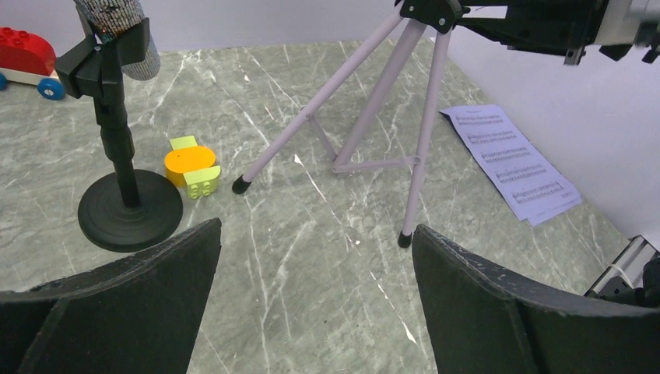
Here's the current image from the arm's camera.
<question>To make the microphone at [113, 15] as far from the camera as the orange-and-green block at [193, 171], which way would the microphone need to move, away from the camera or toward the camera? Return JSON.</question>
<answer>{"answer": "away from the camera"}</answer>
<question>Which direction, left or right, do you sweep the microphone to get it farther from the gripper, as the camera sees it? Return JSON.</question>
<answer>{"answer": "left"}</answer>
